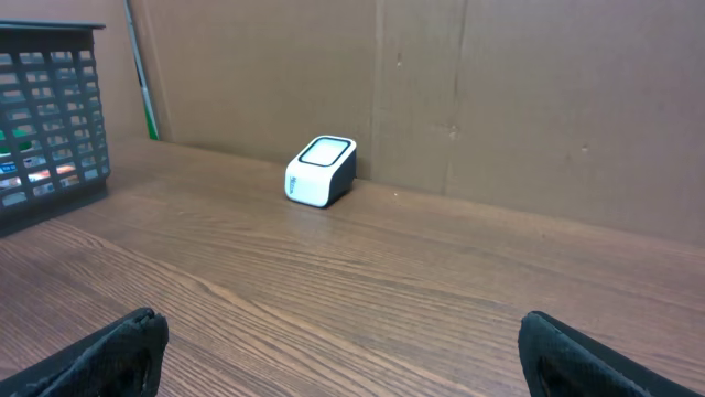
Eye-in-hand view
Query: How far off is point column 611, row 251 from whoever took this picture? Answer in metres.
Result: The camera is 0.476 metres from point column 611, row 251.
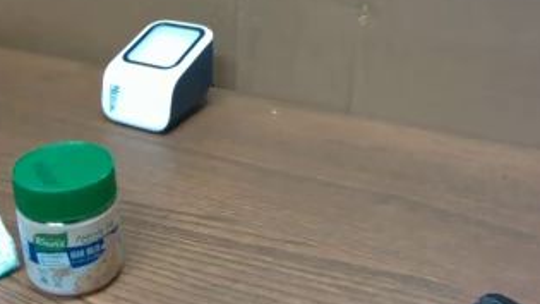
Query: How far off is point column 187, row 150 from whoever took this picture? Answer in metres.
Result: The camera is 0.560 metres from point column 187, row 150.
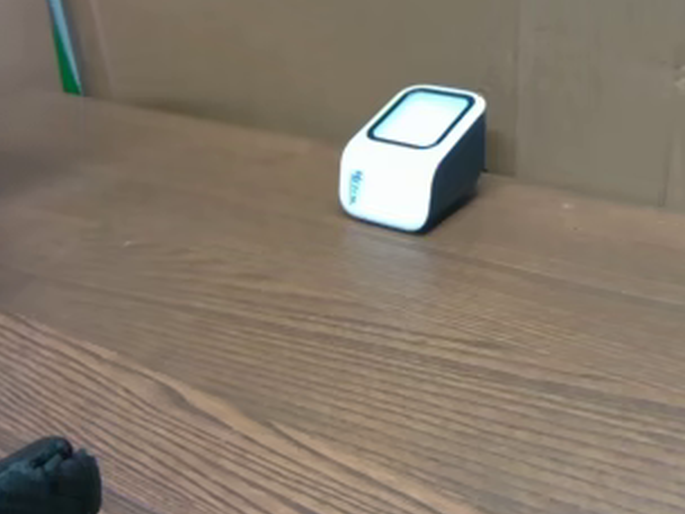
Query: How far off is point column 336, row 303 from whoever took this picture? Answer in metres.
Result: The camera is 0.508 metres from point column 336, row 303.
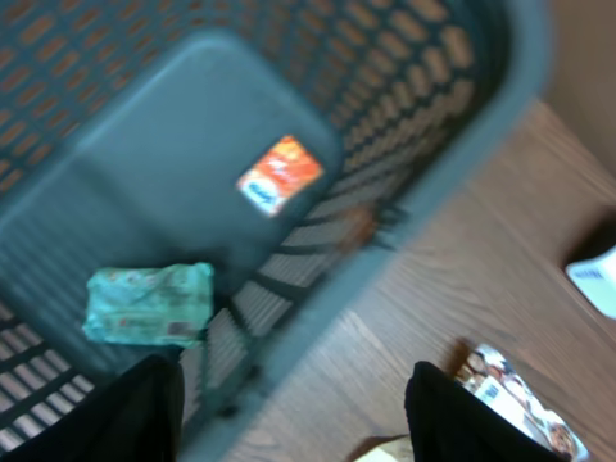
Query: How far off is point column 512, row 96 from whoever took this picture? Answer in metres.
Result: The camera is 0.224 metres from point column 512, row 96.
